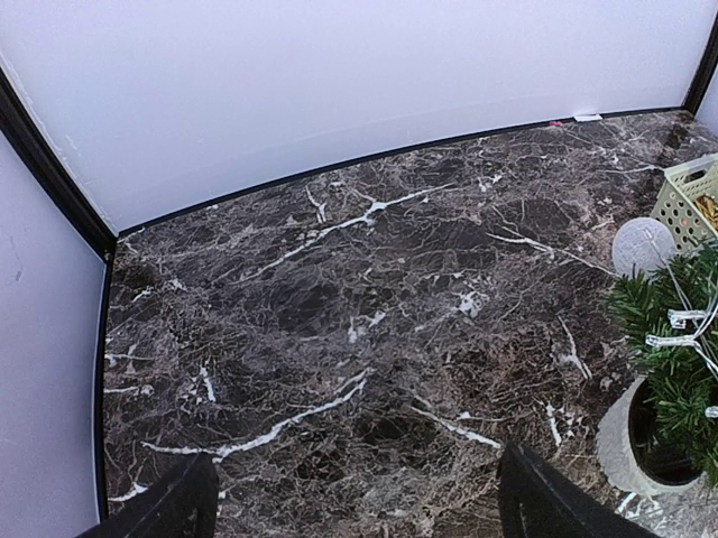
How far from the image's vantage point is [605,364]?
1.007 ft

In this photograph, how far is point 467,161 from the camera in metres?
0.485

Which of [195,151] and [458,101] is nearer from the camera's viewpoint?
[195,151]

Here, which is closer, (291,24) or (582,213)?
(291,24)

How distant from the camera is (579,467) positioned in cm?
25.8

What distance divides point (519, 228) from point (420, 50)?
25.3cm

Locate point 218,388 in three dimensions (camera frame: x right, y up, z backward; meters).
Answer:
(-0.125, -0.112, -0.340)

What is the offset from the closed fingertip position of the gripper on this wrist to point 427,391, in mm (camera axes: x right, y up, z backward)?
(66, -51, -227)

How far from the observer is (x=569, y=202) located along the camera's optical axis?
0.428m

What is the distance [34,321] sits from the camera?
1.049ft

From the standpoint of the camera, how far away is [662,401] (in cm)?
15.1

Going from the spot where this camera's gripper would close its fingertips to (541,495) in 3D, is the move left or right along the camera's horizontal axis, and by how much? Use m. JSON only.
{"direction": "right", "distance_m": 0.039}

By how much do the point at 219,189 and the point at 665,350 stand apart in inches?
20.69

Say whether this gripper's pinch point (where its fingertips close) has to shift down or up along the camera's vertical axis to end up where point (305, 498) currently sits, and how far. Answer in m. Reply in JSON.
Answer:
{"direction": "down", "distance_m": 0.132}

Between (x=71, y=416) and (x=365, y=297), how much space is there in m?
0.357

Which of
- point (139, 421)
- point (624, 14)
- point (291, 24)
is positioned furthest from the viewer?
point (624, 14)

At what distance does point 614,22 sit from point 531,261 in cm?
45.0

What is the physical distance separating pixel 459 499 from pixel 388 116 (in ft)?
1.501

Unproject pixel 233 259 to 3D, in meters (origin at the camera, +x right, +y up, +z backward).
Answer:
(-0.133, 0.013, -0.430)

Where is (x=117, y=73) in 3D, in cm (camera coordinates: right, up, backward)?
(-26.4, 22.4, -34.2)

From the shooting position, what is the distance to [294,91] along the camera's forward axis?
17.06 inches

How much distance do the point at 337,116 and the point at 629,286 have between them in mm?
398

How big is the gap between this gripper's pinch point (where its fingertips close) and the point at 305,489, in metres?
0.230

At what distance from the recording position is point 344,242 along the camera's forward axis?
1.397ft

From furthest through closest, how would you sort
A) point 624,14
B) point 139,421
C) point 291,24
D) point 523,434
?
point 624,14
point 291,24
point 139,421
point 523,434

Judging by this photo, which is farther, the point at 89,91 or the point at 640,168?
the point at 640,168

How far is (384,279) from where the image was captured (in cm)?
39.2
